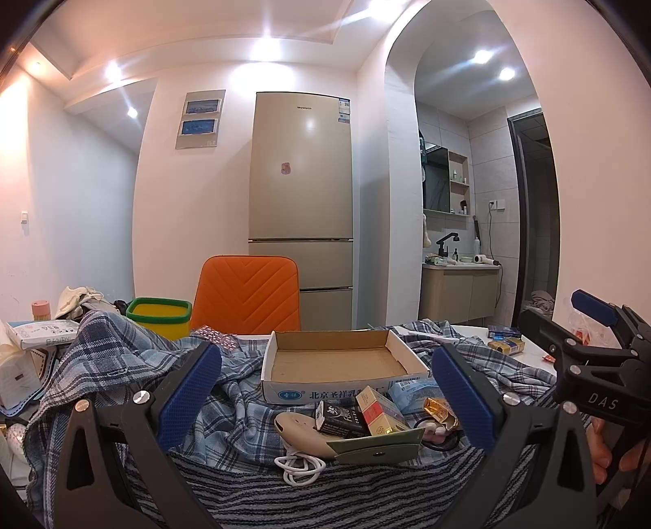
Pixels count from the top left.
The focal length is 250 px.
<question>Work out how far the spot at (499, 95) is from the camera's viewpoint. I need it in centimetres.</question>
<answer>Somewhere near 136.7 cm.</answer>
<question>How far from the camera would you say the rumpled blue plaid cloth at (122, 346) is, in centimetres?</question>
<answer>14.5 cm, roughly.</answer>
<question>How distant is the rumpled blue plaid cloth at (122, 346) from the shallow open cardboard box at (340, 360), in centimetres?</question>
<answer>They're about 37.0 cm apart.</answer>
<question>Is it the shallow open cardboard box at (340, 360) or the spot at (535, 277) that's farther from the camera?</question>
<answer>The more distant is the spot at (535, 277).</answer>
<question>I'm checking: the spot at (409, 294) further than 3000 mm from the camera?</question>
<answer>no</answer>
